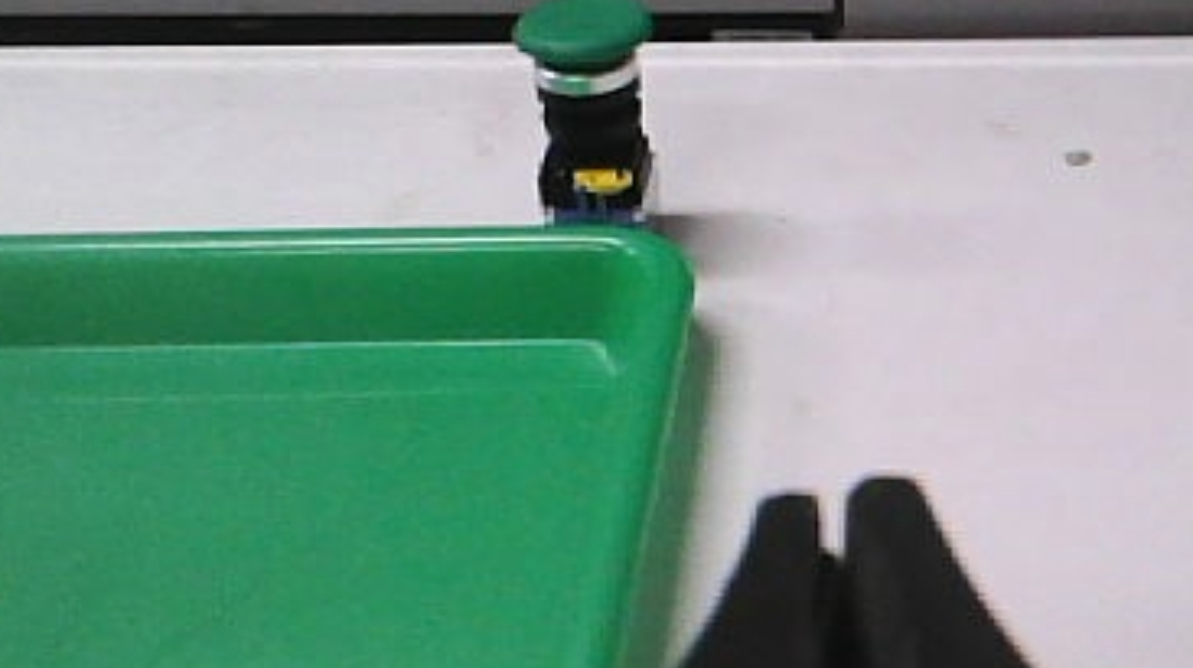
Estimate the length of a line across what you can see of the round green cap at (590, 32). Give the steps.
Physical size ~ 3.7 cm
Edge pixels: (516, 32), (650, 32)
Size in the image = 650 - 516 = 134 px
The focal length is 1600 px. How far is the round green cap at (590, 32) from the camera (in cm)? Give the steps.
Distance = focal length * physical size / size in the image = 1600 * 3.7 / 134 = 44.2 cm
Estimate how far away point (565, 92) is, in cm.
44.2
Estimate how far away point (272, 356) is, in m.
0.44
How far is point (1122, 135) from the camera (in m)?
0.54
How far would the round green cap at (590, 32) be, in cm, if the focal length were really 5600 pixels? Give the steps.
Distance = focal length * physical size / size in the image = 5600 * 3.7 / 134 = 154.6 cm
